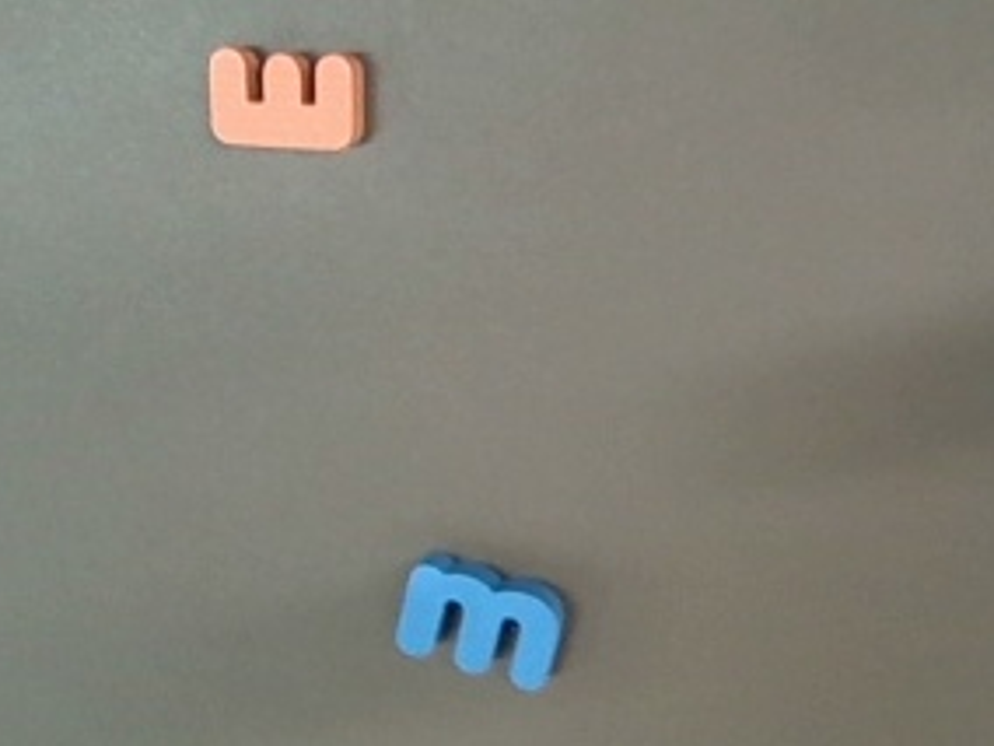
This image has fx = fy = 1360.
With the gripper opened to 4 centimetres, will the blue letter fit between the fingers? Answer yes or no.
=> yes
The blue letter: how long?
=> 3.7 centimetres
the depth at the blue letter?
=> 31.5 centimetres
